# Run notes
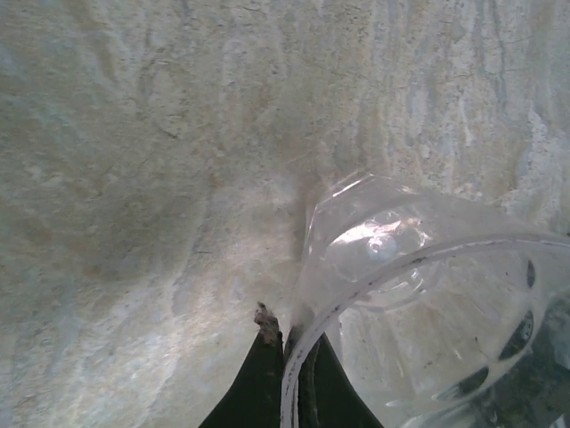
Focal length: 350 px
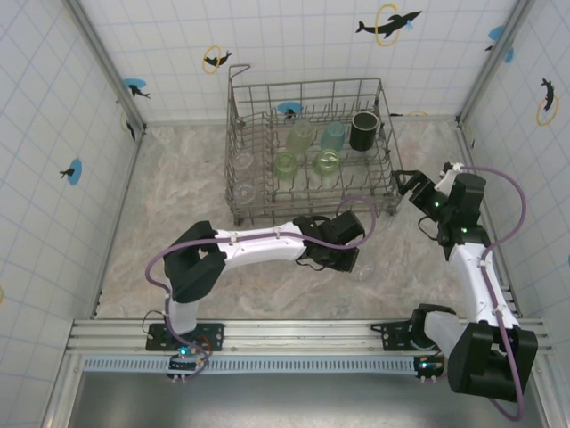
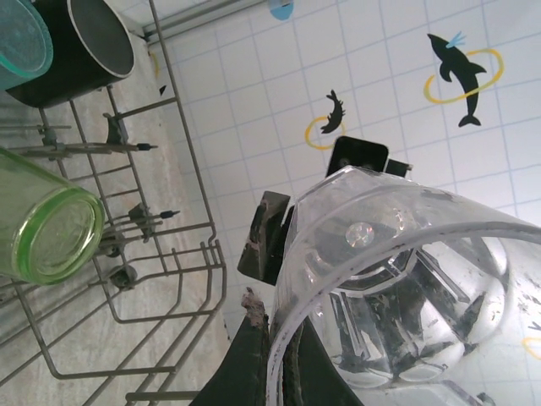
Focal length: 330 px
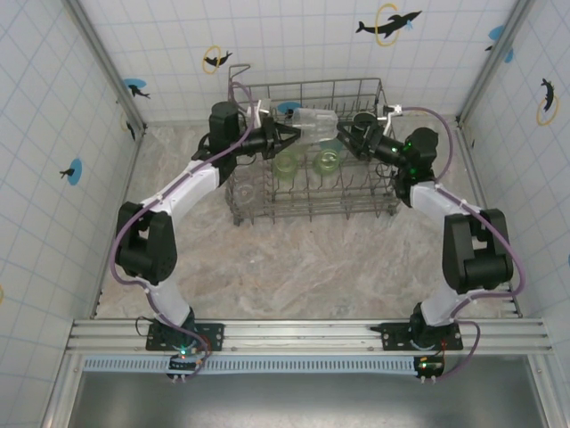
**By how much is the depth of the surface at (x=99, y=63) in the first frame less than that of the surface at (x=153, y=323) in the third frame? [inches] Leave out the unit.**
14.6

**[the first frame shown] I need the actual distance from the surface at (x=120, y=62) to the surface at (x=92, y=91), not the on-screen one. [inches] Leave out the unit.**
0.6

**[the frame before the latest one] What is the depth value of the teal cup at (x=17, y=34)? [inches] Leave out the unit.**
8.3

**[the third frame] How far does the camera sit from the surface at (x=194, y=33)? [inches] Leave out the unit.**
27.0

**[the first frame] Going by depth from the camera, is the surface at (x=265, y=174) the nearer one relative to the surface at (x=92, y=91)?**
no

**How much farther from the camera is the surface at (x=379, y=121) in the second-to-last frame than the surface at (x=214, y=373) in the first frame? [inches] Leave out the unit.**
19.5

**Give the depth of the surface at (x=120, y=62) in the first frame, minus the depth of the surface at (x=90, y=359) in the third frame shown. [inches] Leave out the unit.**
-9.9

